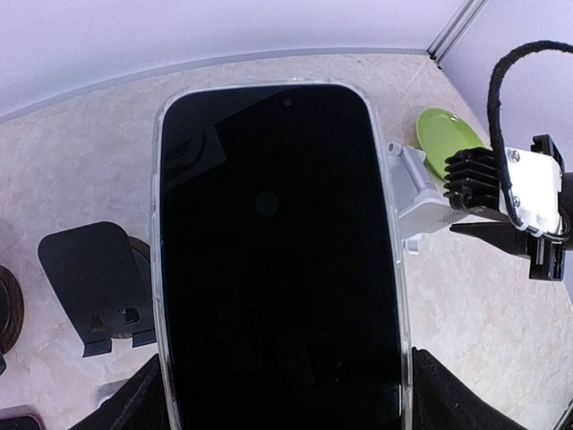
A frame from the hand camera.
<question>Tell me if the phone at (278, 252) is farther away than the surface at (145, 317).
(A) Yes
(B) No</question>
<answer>(B) No</answer>
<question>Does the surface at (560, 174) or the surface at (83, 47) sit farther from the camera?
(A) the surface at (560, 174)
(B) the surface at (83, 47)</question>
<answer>(B) the surface at (83, 47)</answer>
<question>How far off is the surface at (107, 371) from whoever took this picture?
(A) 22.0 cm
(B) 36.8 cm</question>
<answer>(A) 22.0 cm</answer>
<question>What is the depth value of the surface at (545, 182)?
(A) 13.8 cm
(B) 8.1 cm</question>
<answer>(A) 13.8 cm</answer>
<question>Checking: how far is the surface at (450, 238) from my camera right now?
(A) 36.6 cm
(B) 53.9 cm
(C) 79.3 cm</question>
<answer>(A) 36.6 cm</answer>
